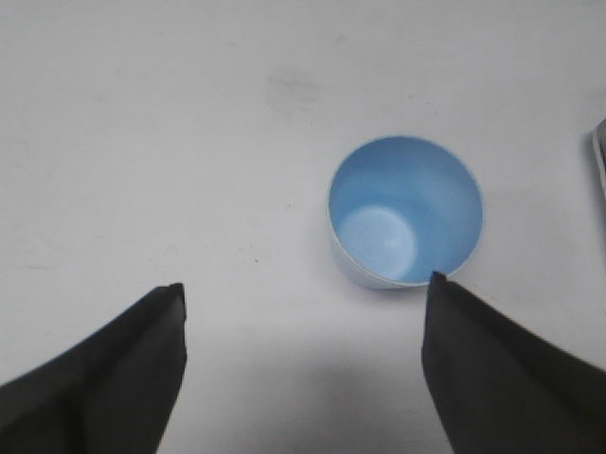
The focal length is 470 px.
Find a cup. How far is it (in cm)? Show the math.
Position in the image: (407, 205)
Edges: (328, 212), (483, 212)
Size in the image = 483 - 328 = 155 px
Physical size: about 8.9 cm
Distance from the camera = focal length * physical size / size in the image = 470 * 8.9 / 155 = 27.0 cm
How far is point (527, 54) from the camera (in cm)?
33.9
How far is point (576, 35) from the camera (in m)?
0.345
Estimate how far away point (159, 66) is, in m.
0.325
